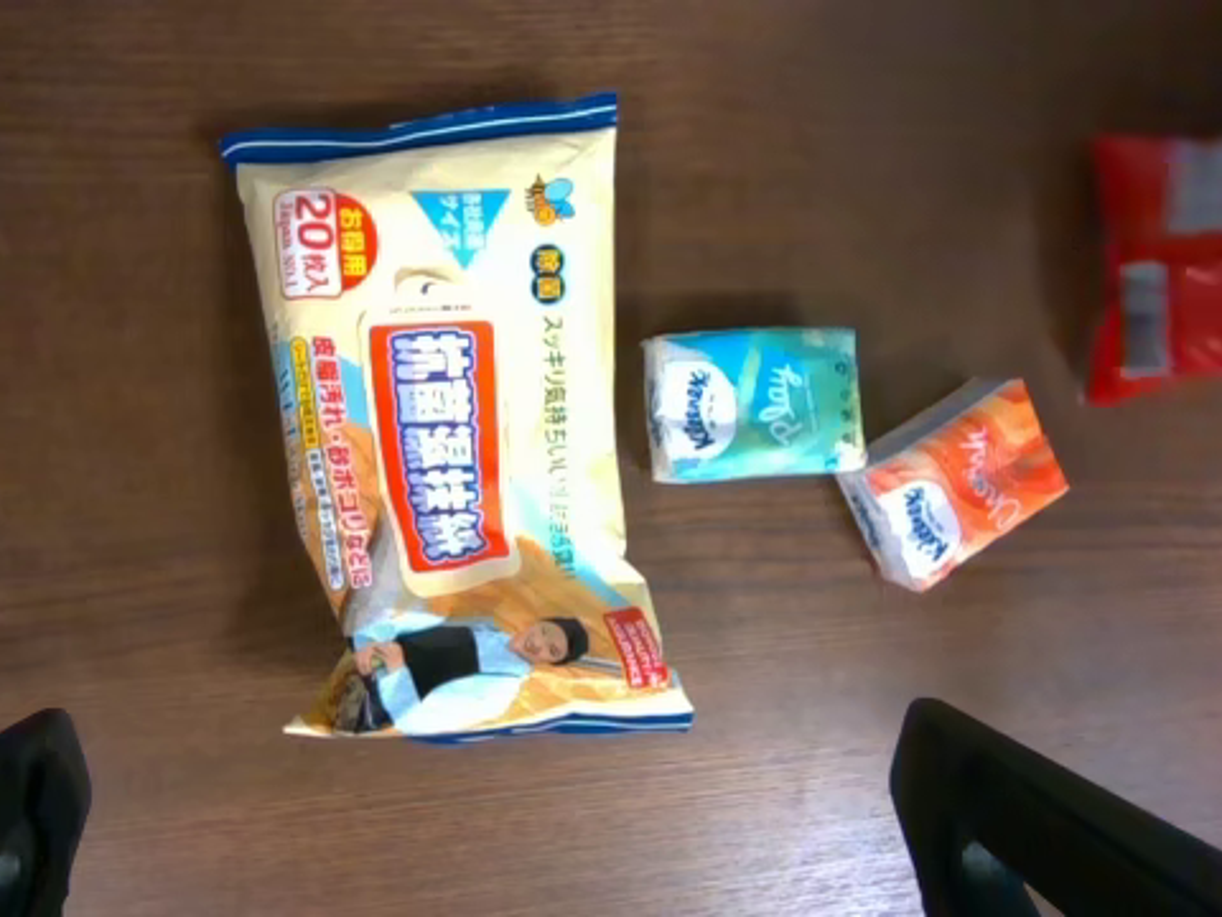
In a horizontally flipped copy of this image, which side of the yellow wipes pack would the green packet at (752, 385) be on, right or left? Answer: left
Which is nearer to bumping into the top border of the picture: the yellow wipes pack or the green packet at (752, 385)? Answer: the yellow wipes pack
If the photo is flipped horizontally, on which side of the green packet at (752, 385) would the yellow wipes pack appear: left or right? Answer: right
